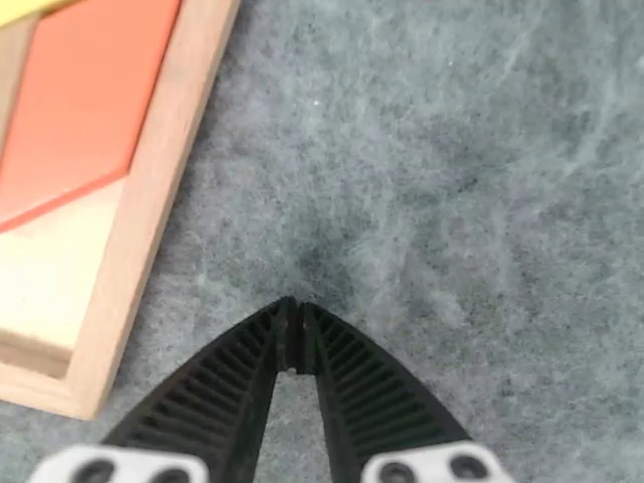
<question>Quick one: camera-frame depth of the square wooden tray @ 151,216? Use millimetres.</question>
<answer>109 millimeters</answer>
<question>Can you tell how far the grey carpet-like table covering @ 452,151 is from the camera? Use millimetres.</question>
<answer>118 millimeters</answer>
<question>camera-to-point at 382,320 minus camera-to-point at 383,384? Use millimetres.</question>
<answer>34 millimeters</answer>
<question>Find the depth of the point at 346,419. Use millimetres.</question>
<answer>85 millimeters</answer>
